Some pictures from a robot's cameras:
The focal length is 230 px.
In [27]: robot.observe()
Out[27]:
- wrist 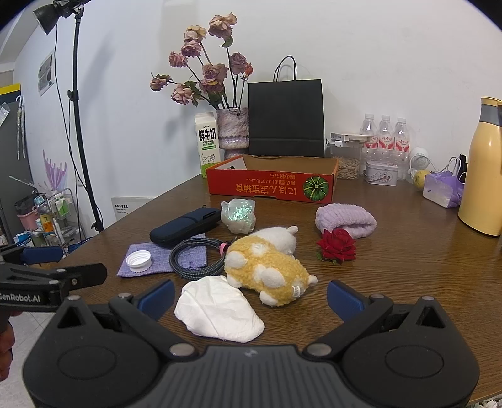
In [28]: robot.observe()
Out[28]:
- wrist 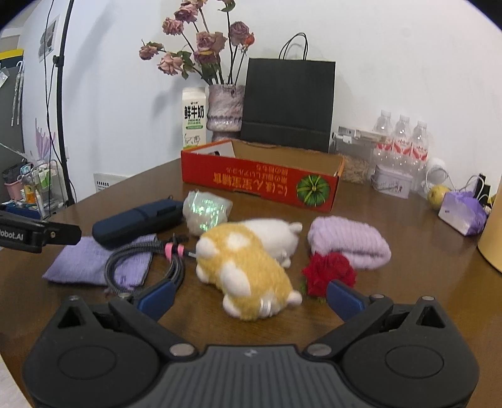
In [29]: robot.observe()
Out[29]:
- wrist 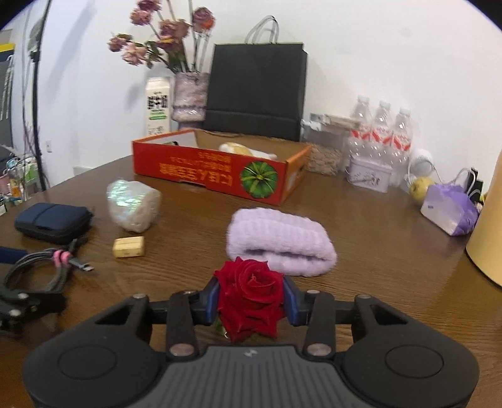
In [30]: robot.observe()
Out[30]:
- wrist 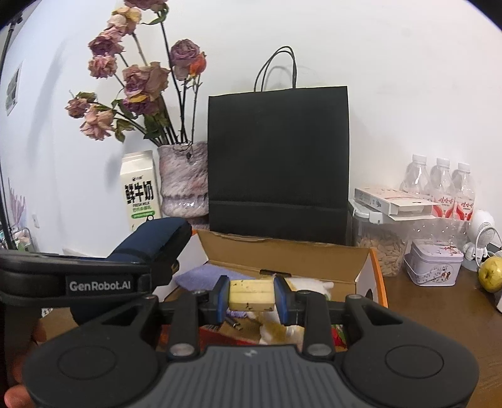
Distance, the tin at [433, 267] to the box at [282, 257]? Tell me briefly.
0.278 metres
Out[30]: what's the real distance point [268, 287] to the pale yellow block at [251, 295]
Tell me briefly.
0.012 metres
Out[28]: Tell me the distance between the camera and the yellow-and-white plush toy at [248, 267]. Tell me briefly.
0.177 metres or so.
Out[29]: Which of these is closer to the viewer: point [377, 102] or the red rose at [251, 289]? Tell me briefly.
Closer: the red rose at [251, 289]
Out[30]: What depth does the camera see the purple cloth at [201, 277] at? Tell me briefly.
That's 0.379 metres.
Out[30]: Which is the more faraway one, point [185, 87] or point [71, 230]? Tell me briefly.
Point [71, 230] is more distant.
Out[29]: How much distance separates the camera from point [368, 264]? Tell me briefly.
Its depth is about 0.241 metres.
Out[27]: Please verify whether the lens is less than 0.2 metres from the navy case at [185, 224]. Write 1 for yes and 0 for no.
0
